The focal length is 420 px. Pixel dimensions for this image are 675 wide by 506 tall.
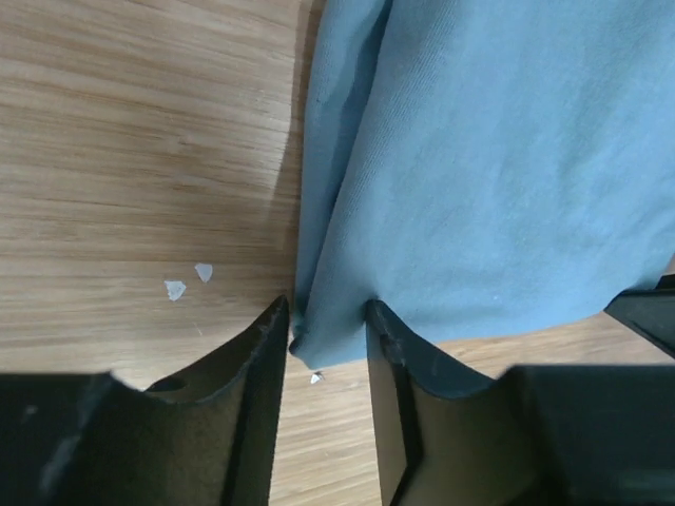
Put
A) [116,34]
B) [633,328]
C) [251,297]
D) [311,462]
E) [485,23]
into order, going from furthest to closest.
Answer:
[633,328]
[311,462]
[251,297]
[485,23]
[116,34]

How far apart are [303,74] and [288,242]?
2.08 inches

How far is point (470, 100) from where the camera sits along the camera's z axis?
13.2cm

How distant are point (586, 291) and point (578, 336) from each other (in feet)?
0.28

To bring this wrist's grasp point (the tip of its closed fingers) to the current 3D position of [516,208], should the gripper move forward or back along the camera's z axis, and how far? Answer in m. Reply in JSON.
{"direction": "forward", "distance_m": 0.019}

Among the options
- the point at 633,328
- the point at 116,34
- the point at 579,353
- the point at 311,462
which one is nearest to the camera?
the point at 116,34

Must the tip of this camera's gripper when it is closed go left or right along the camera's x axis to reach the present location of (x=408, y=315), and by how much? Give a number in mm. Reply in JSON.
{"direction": "right", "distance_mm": 32}

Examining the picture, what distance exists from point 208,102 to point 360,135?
0.144 ft

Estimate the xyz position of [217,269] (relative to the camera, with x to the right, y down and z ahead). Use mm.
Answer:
(-38, 4, 132)

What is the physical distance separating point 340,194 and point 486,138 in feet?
0.19

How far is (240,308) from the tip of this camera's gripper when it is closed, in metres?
0.03

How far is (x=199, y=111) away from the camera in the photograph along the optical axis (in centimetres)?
10.6

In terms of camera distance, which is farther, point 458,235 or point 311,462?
point 311,462

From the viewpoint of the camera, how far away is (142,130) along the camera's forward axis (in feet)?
0.34

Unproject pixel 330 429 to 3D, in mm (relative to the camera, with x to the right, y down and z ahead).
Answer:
(-4, 87, 205)

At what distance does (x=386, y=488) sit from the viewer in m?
0.10

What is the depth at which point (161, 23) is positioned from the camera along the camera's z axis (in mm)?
94

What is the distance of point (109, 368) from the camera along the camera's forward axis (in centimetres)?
13.1

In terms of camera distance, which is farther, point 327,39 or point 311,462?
point 311,462

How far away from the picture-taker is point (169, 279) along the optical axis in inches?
4.95

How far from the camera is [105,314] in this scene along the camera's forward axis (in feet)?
0.40

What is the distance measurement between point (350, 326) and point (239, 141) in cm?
7.7

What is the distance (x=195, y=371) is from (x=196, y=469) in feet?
0.09

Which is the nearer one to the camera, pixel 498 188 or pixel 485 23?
pixel 485 23

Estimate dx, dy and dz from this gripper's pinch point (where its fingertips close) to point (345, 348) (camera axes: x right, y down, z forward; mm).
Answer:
(6, 18, 10)

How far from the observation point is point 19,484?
28 millimetres

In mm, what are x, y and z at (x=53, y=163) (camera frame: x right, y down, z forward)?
(-68, -22, 97)
